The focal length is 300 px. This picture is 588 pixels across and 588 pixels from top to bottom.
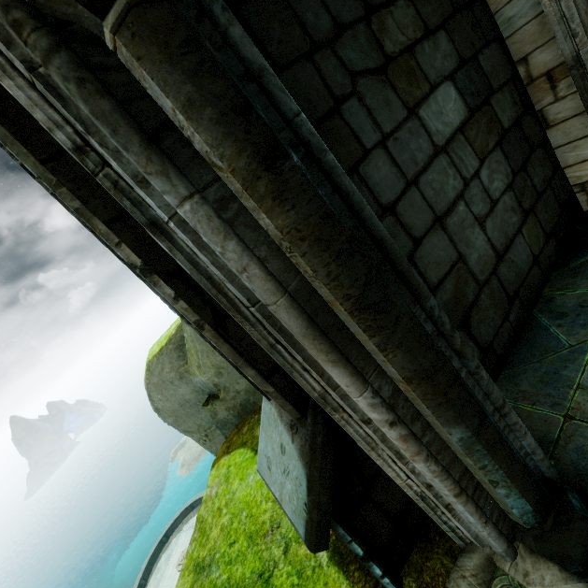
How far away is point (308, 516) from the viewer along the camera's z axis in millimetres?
1609

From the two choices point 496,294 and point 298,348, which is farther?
point 496,294

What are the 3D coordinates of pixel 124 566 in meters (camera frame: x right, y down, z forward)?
(-32.40, 51.95, 57.66)

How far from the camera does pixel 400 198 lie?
211 centimetres

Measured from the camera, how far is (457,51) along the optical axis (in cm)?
245

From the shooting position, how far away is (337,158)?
1.89 metres

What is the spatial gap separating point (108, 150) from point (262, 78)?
0.56m

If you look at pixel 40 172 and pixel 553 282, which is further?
pixel 553 282

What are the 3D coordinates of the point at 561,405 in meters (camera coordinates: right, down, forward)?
(1.85, 0.77, 2.08)

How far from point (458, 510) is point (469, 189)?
2.25 m

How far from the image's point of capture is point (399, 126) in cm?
213

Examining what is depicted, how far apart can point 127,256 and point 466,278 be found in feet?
7.79

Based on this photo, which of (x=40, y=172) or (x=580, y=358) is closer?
(x=40, y=172)

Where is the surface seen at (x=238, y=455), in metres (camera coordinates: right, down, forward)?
(-0.62, 1.80, 3.35)

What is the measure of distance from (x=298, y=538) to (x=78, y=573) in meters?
117

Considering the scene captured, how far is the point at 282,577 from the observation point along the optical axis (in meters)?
2.24

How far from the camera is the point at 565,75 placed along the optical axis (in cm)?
266

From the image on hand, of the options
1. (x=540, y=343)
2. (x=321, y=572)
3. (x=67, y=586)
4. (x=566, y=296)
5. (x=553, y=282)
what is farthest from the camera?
(x=67, y=586)

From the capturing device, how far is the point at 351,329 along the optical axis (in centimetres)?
117

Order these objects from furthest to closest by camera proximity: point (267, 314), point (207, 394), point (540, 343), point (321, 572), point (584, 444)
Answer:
point (207, 394) → point (540, 343) → point (321, 572) → point (584, 444) → point (267, 314)

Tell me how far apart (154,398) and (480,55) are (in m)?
6.13

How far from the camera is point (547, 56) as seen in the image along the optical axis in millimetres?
2648

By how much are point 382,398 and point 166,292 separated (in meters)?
1.09
